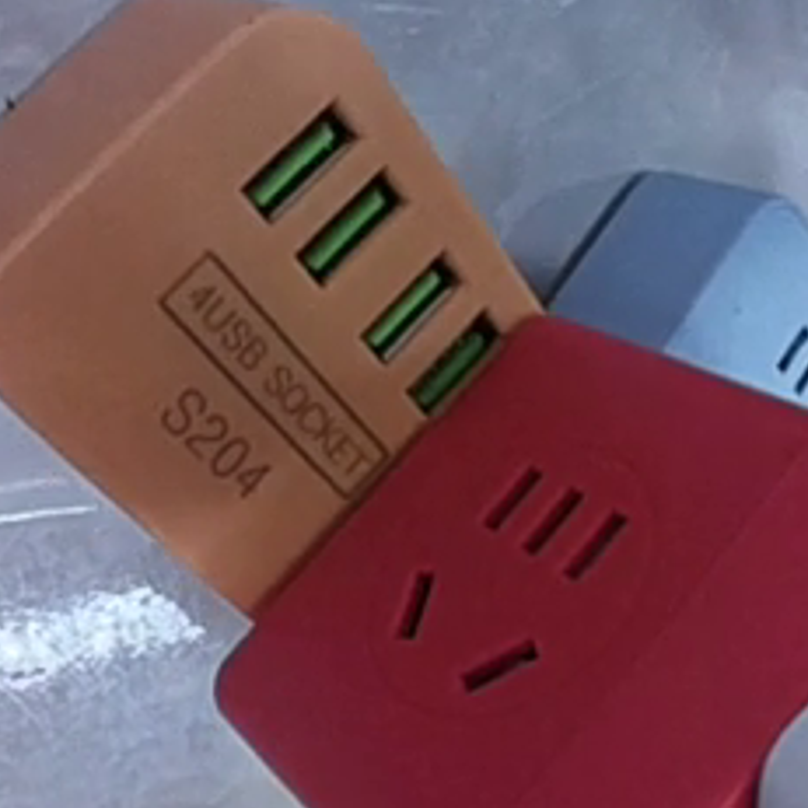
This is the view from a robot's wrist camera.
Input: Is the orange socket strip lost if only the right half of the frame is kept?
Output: Yes.
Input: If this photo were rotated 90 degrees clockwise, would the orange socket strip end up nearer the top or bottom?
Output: Top.
